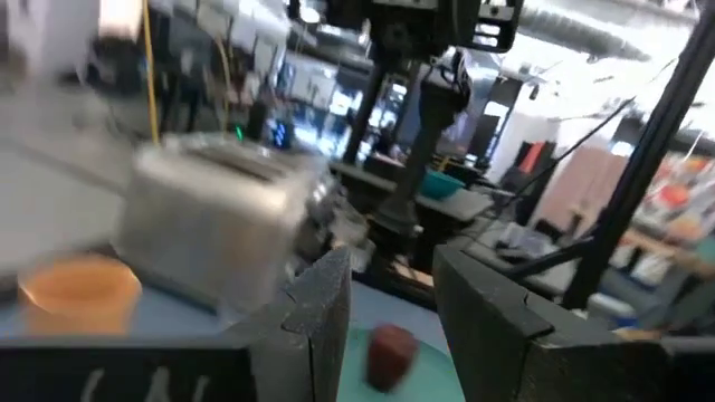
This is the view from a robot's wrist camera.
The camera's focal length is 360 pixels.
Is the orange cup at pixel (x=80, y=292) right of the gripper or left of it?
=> Left.
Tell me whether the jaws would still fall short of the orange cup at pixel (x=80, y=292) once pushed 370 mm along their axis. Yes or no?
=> No.
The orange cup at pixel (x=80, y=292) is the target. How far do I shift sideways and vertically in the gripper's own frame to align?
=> Left by 275 mm, down by 137 mm.
